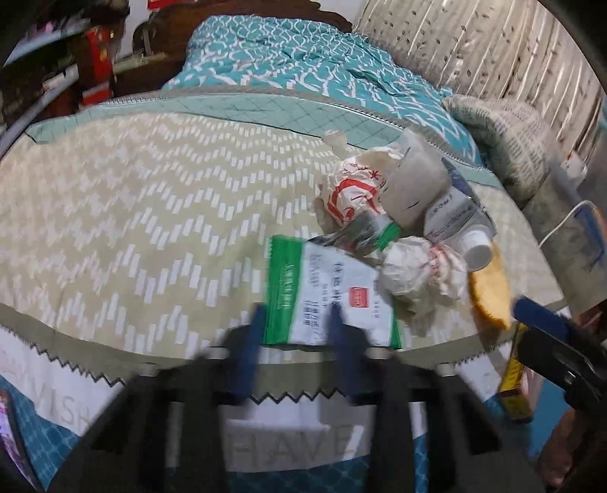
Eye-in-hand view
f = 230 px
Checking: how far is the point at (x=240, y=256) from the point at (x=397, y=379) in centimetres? 11.6 cm
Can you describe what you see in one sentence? I see a bed with patterned covers, with a packet, crumpled wrappers and a white-capped container lying in a pile on it, and dark gripper jaws in the foreground.
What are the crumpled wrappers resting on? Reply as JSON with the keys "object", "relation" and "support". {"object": "crumpled wrappers", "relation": "on", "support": "bed"}
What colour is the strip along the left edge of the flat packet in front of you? Bright green
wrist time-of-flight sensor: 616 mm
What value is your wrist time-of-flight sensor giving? My wrist time-of-flight sensor reads 616 mm.
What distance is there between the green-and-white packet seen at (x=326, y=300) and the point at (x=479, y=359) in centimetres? 15.1 cm
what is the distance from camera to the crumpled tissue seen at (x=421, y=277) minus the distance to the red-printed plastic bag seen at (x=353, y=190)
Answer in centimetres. -2.7 cm
